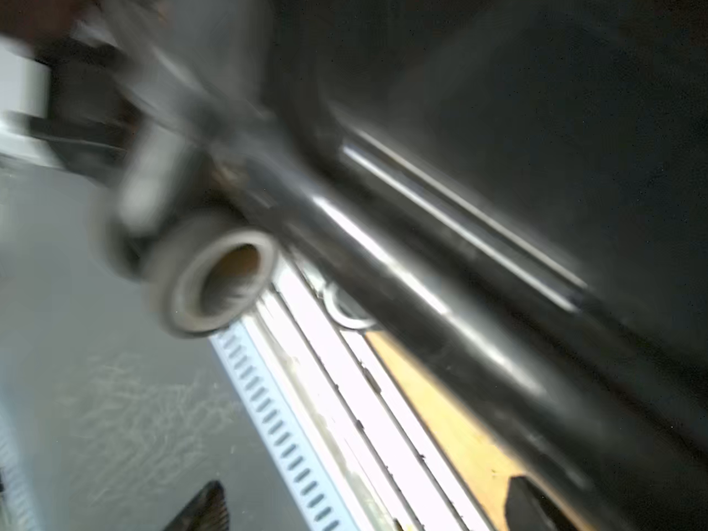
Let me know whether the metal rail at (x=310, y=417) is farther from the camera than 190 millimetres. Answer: Yes
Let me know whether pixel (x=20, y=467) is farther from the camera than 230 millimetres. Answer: Yes
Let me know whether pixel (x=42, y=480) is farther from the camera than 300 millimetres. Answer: Yes
